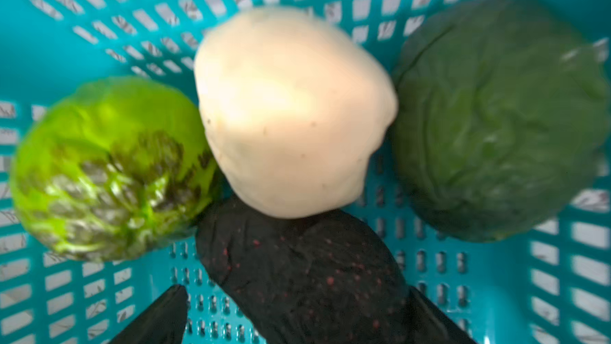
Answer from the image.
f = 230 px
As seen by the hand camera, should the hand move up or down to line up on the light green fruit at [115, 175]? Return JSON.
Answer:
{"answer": "up"}
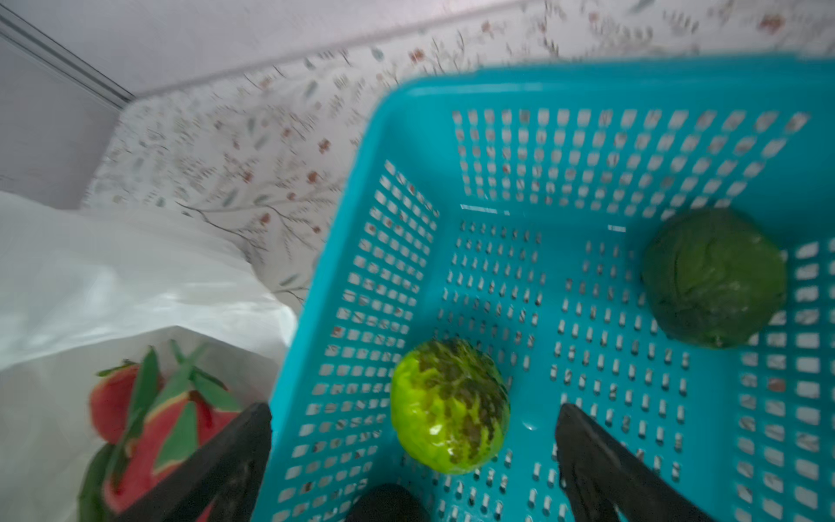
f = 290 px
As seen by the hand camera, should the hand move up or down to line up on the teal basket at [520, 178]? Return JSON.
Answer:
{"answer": "up"}
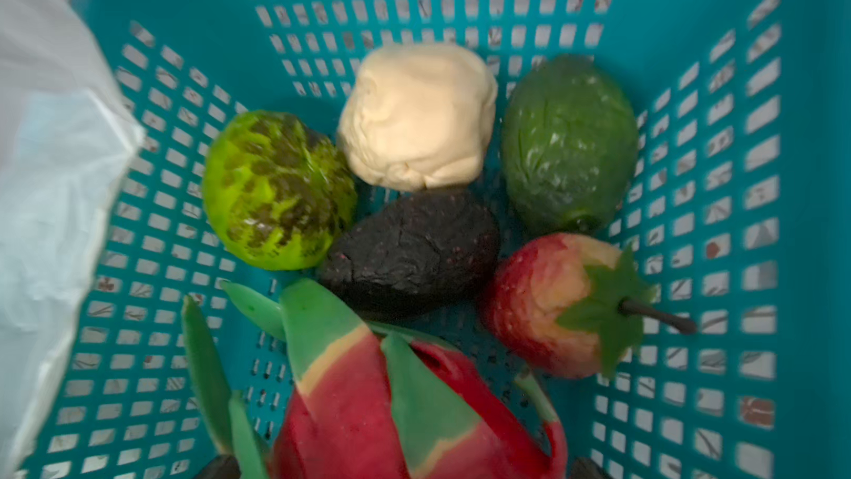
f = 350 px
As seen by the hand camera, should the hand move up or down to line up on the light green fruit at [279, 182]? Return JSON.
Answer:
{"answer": "up"}
